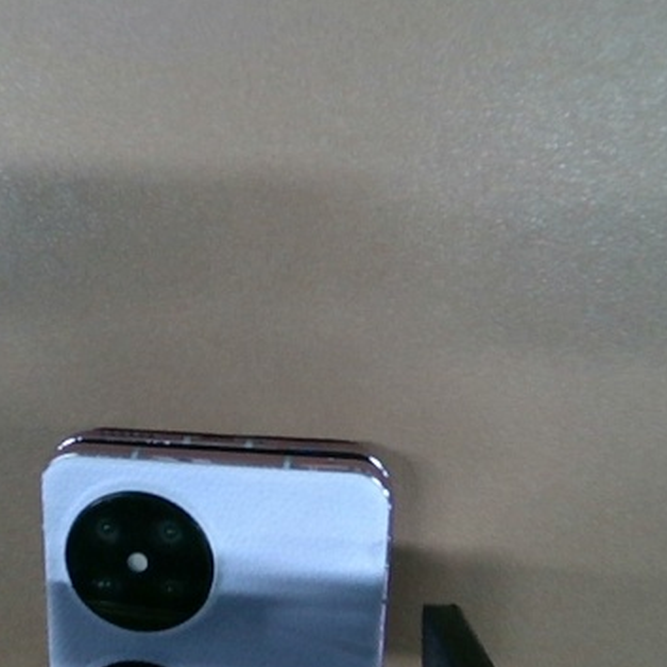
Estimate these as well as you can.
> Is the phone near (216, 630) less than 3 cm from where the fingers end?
Yes
